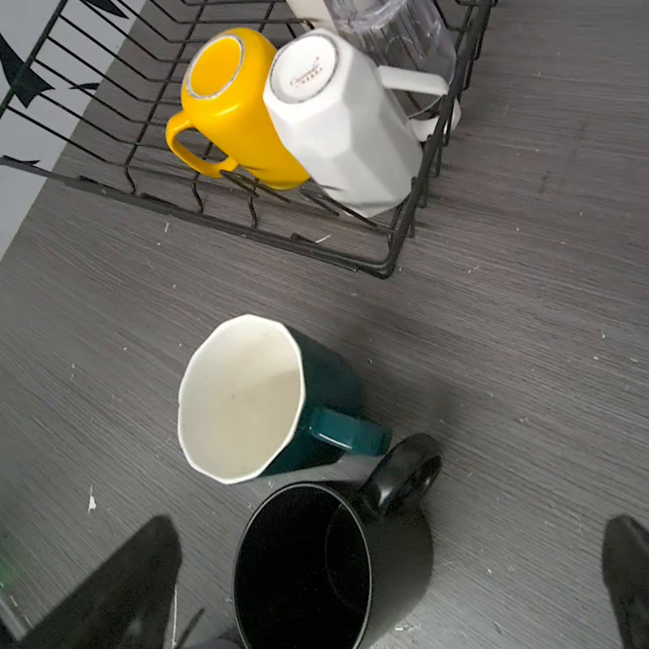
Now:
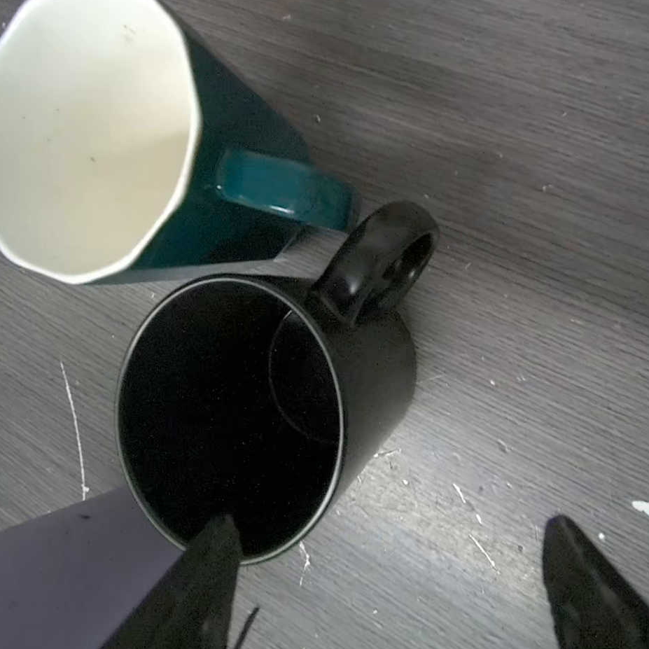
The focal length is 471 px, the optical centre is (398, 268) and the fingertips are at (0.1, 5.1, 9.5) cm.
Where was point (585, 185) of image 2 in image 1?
[550, 420]
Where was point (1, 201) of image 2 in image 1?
[190, 430]
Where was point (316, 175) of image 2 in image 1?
[364, 424]
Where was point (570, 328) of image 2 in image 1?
[545, 530]
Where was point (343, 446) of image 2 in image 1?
[370, 607]
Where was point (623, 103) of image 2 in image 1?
[571, 365]
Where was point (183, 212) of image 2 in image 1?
[289, 444]
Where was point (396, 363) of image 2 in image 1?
[417, 549]
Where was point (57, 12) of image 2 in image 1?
[237, 330]
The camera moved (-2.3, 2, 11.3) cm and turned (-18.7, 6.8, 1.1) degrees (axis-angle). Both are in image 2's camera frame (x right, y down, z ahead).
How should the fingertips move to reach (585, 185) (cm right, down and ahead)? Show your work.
Match in image 1: (550, 420)
Lens distortion: small
With the camera's turn undone = (550, 420) rotated by (18.7, -6.8, -1.1) degrees = (486, 257)
Disparity in x = 486 − 585 = -99 px
Pixels from centre = 486 − 398 = 88 px
Depth = (focal length × move right − pixels from centre × move ahead) ÷ disparity = (471 × (-2.3) − 88 × 11.3) ÷ (-99) = (-1083.3 − 994.4) ÷ (-99) = -2077.7 ÷ (-99) = 21.0 cm
Right of the camera ≈ 8.3 cm
Down from the camera ≈ -3.5 cm
From the fingertips = (right, down, depth) − fingertips = (8.3, -3.5, 21.0) − (0.1, 5.1, 9.5) = (8.2, -8.6, 11.5) cm
Is that point where the fingertips would close? no
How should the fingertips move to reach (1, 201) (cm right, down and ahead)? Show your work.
Match in image 1: (190, 430)
Lens distortion: small
With the camera's turn undone = (190, 430) rotated by (18.7, -6.8, -1.1) degrees = (135, 279)
Disparity in x = 135 − 1 = 134 px
Pixels from centre = 135 − 398 = -263 px
Depth = (focal length × move right − pixels from centre × move ahead) ÷ disparity = (471 × (-2.3) − (-263) × 11.3) ÷ 134 = (-1083.3 − (-2971.9)) ÷ 134 = 1888.6 ÷ 134 = 14.1 cm
Right of the camera = (x − centre x) × depth ÷ focal length = (1 − 398) × 14.1 ÷ 471 = -11.9 cm
Down from the camera = (y − centre y) × depth ÷ focal length = (201 − 268) × 14.1 ÷ 471 = -2.0 cm
From the fingertips = (right, down, depth) − fingertips = (-11.9, -2.0, 14.1) − (0.1, 5.1, 9.5) = (-12.0, -7.1, 4.6) cm
Is that point where the fingertips would close? no
